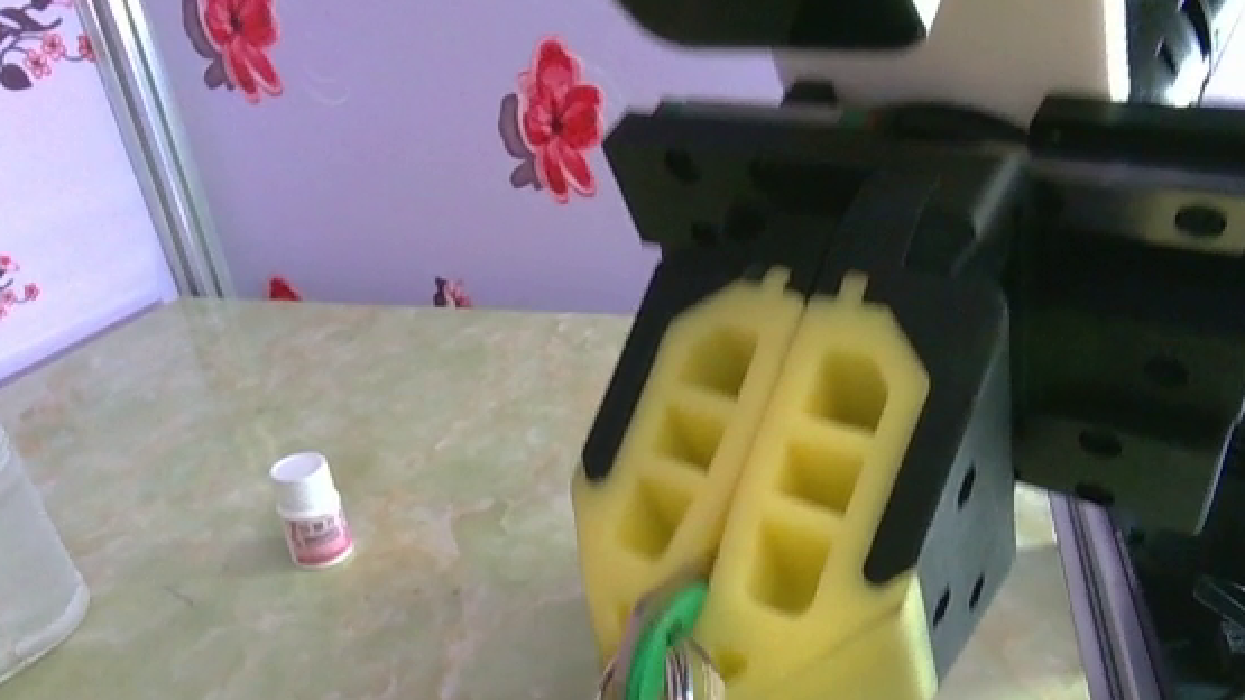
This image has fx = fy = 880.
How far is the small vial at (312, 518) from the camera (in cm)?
42.9
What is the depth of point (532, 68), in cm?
66.5
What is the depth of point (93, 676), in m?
0.367
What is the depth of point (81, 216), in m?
0.706
